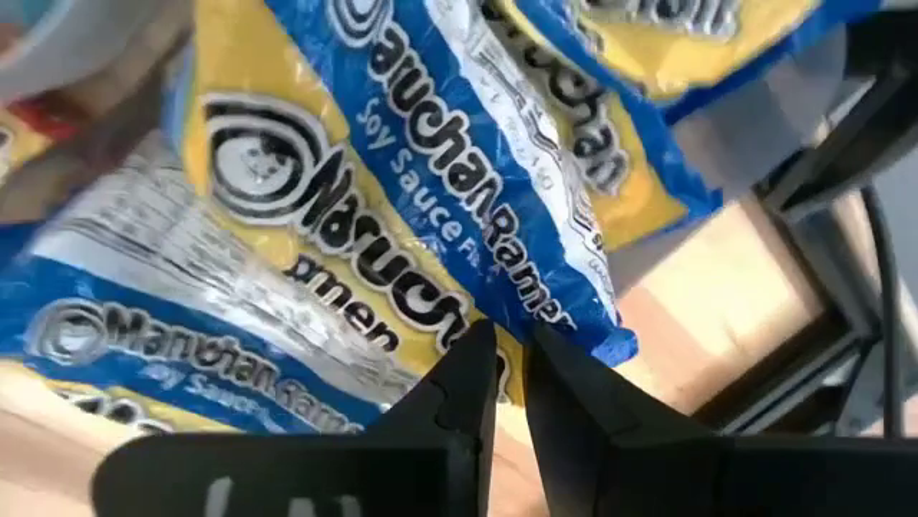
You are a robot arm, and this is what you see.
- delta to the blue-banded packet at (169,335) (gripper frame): 0.077 m to the left / 0.004 m up / 0.006 m back
